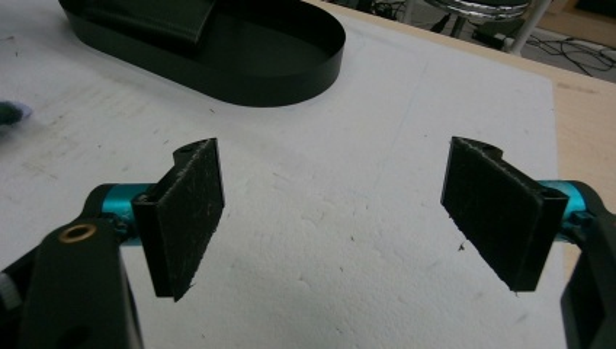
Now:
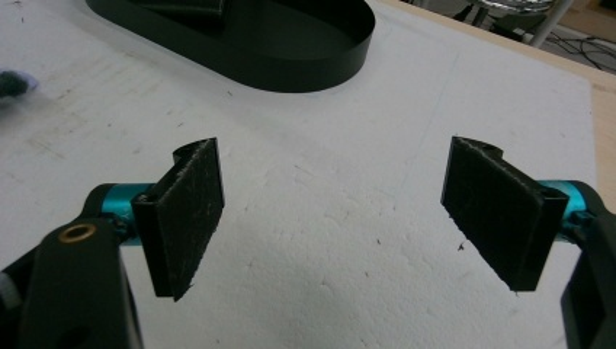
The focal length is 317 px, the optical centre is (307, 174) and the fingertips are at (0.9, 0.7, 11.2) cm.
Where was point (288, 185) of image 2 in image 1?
[267, 191]
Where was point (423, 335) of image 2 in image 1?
[394, 321]
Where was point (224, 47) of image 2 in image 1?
[205, 68]
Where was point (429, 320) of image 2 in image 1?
[400, 307]
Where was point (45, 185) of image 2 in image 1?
[40, 204]
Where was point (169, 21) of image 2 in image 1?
[152, 47]
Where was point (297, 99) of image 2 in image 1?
[274, 112]
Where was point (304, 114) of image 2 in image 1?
[281, 125]
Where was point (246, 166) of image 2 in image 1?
[228, 176]
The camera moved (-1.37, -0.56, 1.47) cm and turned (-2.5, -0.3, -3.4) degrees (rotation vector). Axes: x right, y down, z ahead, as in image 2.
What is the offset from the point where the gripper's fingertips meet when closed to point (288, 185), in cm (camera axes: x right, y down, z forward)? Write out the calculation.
Same point in image 1: (267, 191)
Lens distortion: small
With the camera's turn undone = (267, 191) rotated by (2.5, 0.3, 3.4) degrees = (268, 175)
Parallax in x = 268 - 288 = -20 px
Pixels from centre = 268 - 307 = -39 px
Depth = (focal length * move right - pixels from centre * move ahead) / parallax = (317 * (-1.37) - (-39) * 1.47) / (-20) = (-434.29 - (-57.33)) / (-20) = -376.96 / (-20) = 18.8 cm
Right of the camera = (x - centre x) * depth / focal length = (288 - 307) * 18.8 / 317 = -1.1 cm
Down from the camera = (y - centre y) * depth / focal length = (185 - 174) * 18.8 / 317 = 0.7 cm
Offset = (right, down, depth) - fingertips = (-1.1, 0.7, 18.8) - (0.9, 0.7, 11.2) = (-2.0, 0.0, 7.6) cm
Would the fingertips close on that exact spot? no
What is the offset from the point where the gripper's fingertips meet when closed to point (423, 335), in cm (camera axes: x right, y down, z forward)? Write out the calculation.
Same point in image 1: (394, 321)
Lens distortion: small
With the camera's turn undone = (394, 321) rotated by (2.5, 0.3, 3.4) degrees = (386, 310)
Parallax in x = 386 - 423 = -37 px
Pixels from centre = 386 - 307 = 79 px
Depth = (focal length * move right - pixels from centre * move ahead) / parallax = (317 * (-1.37) - 79 * 1.47) / (-37) = (-434.29 - 116.13) / (-37) = -550.42 / (-37) = 14.9 cm
Right of the camera = (x - centre x) * depth / focal length = (423 - 307) * 14.9 / 317 = 5.5 cm
Down from the camera = (y - centre y) * depth / focal length = (335 - 174) * 14.9 / 317 = 7.6 cm
Offset = (right, down, depth) - fingertips = (5.5, 7.6, 14.9) - (0.9, 0.7, 11.2) = (4.6, 6.9, 3.7) cm
Would the fingertips close on that exact spot? no
